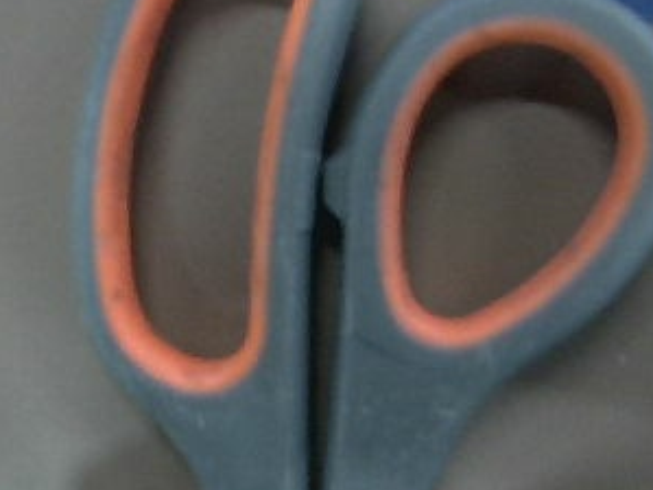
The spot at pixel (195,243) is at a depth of 0.145 metres.
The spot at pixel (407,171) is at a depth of 0.141 metres.
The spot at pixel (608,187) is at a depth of 0.134 metres.
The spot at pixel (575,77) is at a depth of 0.137 metres.
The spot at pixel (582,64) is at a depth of 0.137 metres.
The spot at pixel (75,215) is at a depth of 0.145 metres.
